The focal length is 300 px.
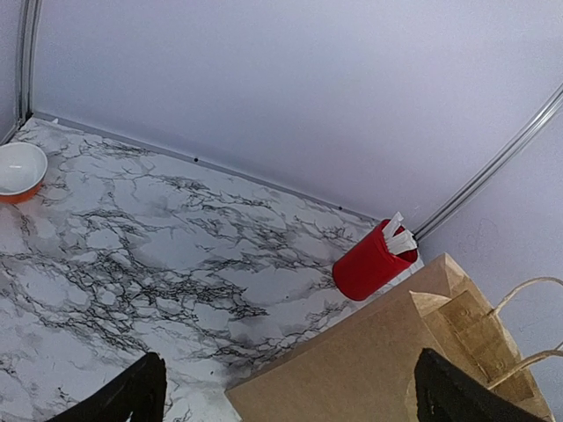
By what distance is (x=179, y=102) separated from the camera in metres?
0.547

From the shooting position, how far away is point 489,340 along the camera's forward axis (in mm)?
240

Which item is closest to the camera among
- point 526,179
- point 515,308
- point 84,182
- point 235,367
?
point 235,367

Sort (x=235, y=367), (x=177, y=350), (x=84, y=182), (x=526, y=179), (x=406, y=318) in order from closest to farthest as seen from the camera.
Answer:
1. (x=406, y=318)
2. (x=177, y=350)
3. (x=235, y=367)
4. (x=84, y=182)
5. (x=526, y=179)

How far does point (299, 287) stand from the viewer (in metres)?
0.548

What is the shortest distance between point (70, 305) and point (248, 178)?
18.43 inches

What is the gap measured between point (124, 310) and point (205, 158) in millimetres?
403

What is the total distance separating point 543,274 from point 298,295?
0.640m

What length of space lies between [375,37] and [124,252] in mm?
589

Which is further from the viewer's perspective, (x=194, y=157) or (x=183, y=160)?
(x=194, y=157)

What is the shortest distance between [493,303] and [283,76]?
2.588 ft

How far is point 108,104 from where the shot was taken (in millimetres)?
515

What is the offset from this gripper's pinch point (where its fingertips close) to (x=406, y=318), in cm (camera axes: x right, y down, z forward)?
(7.7, 1.3, 8.2)

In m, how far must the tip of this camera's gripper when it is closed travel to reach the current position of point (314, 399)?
0.189

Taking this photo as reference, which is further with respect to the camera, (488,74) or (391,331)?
(488,74)

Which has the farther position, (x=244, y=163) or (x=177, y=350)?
(x=244, y=163)

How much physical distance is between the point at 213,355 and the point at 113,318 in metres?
0.148

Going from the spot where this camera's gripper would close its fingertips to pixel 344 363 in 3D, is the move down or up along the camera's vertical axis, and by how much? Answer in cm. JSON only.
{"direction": "down", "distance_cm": 6.4}

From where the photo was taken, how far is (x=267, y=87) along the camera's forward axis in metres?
0.551

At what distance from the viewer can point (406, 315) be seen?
175 millimetres

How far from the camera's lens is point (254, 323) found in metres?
0.452

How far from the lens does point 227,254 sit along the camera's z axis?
51.2 cm

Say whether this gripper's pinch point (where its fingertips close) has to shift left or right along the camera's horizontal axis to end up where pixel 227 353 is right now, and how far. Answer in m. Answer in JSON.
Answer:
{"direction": "left", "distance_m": 0.088}

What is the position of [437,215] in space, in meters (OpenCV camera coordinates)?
(0.501, -0.003, 0.903)

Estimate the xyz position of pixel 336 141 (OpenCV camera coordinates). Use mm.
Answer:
(115, -174, 670)

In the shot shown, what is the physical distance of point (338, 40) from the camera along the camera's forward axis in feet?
1.608

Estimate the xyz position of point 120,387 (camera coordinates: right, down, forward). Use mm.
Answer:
(-48, 49, 66)
